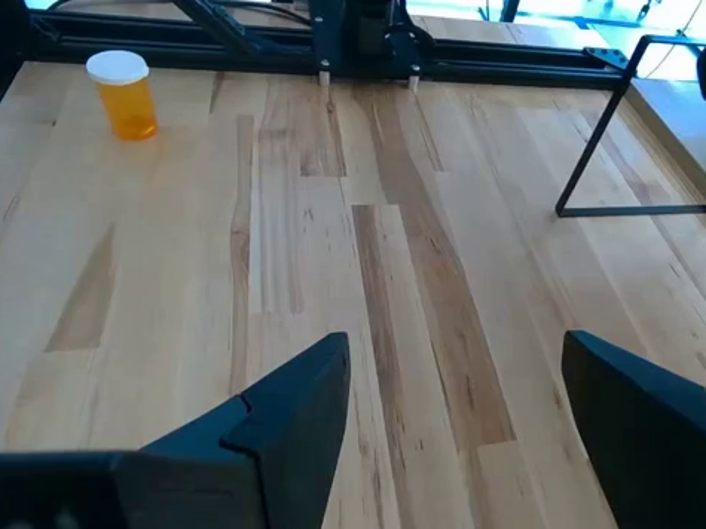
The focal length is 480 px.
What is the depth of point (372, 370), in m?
0.336
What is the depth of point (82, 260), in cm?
35.1
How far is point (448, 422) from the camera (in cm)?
32.0
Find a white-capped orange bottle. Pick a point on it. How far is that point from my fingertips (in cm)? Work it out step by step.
Where the fingertips would meet: at (464, 350), depth ≈ 10.9 cm
White-capped orange bottle: at (116, 67), depth ≈ 40.1 cm
Ahead = object depth - fingertip depth = 40.1 - 10.9 = 29.2 cm
Right of the fingertips ≈ -26.4 cm
Down from the fingertips ≈ -18.7 cm
Straight-line distance = √(ahead² + right² + down²) = √(29.2² + (-26.4)² + (-18.7)²) = 43.6 cm
